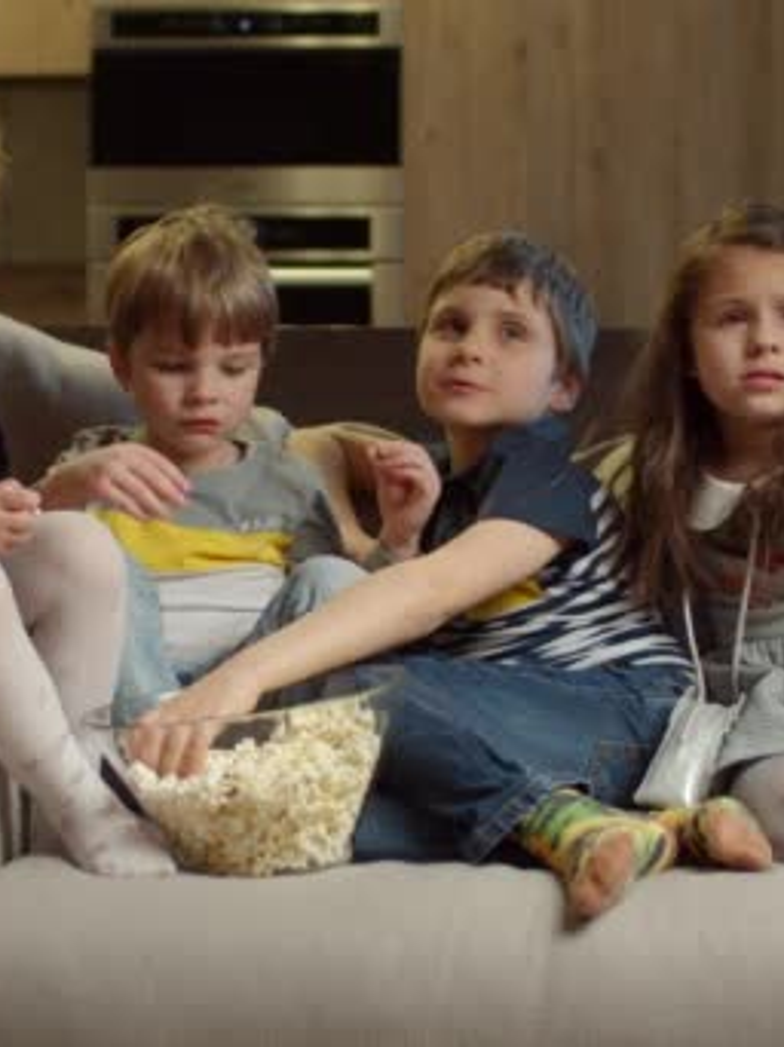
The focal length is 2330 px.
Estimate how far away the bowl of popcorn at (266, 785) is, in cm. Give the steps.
Endpoints: (119, 774), (382, 722)
Actual size ≈ 19.6 cm
Size in pixels = √((382 - 119)² + (774 - 722)²) = 268 px
Distance = focal length × actual size / size in pixels = 2330 × 19.6 / 268 = 170.4 cm
